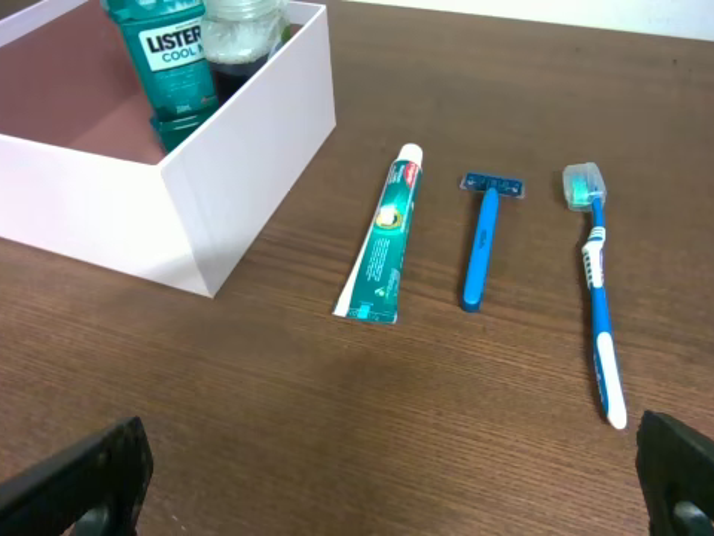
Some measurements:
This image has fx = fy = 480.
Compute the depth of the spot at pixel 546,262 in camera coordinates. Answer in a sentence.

The depth of the spot at pixel 546,262 is 29.1 cm.

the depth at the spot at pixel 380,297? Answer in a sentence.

The depth of the spot at pixel 380,297 is 26.7 cm.

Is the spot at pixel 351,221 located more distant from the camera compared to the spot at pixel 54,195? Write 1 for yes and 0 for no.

1

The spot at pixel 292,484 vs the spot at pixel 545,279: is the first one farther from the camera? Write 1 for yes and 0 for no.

0

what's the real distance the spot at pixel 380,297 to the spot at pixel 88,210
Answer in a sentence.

The estimated distance from the spot at pixel 88,210 to the spot at pixel 380,297 is 15.9 cm.

